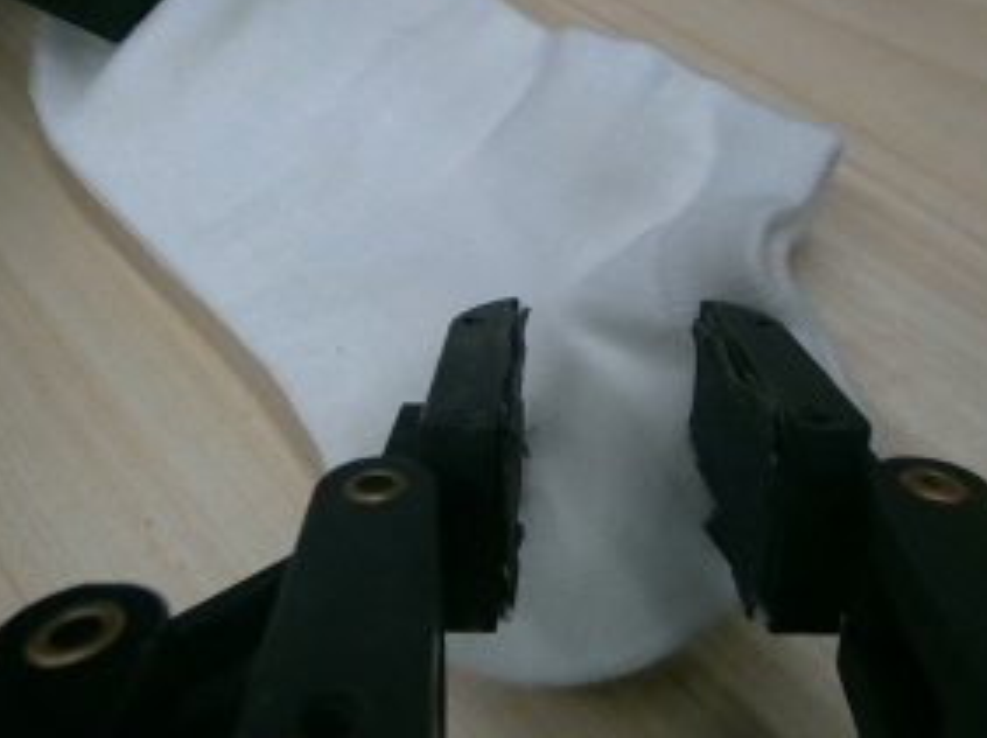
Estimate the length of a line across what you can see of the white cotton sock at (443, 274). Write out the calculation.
Actual span ≈ 7.9 cm
Opposite edges: (289, 395), (697, 77)
Span in pixels = √((697 - 289)² + (395 - 77)²) = 517 px
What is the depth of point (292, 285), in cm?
12.1
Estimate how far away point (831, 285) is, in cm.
12.3
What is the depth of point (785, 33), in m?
0.15
